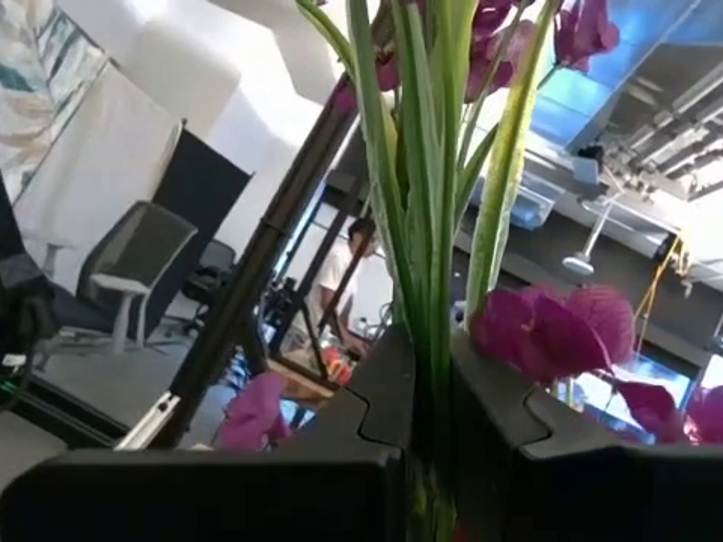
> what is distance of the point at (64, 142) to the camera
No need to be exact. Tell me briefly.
I'd say 2.8 meters.
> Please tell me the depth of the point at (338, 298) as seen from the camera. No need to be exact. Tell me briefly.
Somewhere near 2.6 meters.
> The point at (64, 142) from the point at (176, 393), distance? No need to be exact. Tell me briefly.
Estimated: 2.8 meters.
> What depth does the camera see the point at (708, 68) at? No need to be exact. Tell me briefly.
I'd estimate 2.4 meters.
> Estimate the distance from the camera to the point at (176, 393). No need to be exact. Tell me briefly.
Estimated at 0.6 meters.
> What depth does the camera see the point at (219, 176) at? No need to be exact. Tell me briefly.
Somewhere near 3.8 meters.
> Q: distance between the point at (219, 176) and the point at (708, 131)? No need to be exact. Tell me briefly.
My estimate is 3.3 meters.
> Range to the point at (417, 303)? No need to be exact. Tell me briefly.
Its depth is about 0.1 meters.
